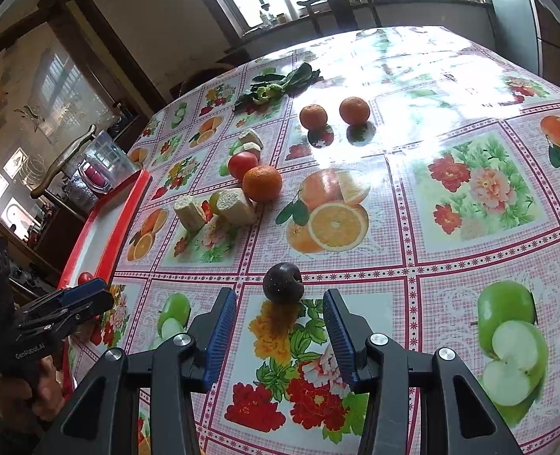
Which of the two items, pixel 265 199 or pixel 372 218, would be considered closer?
pixel 372 218

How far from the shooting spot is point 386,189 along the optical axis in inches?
6.98

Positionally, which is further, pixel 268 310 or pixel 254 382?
pixel 268 310

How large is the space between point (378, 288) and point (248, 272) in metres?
0.099

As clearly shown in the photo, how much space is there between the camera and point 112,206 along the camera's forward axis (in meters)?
0.448

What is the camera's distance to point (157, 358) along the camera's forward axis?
64 millimetres

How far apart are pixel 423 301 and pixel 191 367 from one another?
0.409 feet

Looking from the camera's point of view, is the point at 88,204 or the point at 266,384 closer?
the point at 266,384

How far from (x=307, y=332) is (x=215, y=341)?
0.244 ft

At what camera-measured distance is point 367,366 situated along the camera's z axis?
0.219ft

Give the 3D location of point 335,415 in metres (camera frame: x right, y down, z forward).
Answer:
(0.031, 0.103, 0.099)

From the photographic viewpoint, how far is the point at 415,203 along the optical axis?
15.8 cm

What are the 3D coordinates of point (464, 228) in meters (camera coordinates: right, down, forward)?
(0.123, 0.000, 0.126)

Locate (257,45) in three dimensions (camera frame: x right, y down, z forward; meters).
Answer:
(-0.147, -1.261, 1.306)

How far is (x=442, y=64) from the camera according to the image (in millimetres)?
239

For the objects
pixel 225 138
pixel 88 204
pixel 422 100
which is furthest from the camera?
pixel 88 204

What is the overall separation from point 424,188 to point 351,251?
0.256 ft

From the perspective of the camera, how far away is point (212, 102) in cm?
48.7

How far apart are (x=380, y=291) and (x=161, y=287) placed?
0.667 ft

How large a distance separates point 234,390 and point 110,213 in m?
0.485

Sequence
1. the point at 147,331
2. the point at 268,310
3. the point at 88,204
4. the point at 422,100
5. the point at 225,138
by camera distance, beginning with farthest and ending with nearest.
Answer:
the point at 88,204
the point at 225,138
the point at 422,100
the point at 147,331
the point at 268,310

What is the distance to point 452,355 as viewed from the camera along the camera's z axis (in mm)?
60

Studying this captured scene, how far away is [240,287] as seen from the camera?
0.593 ft
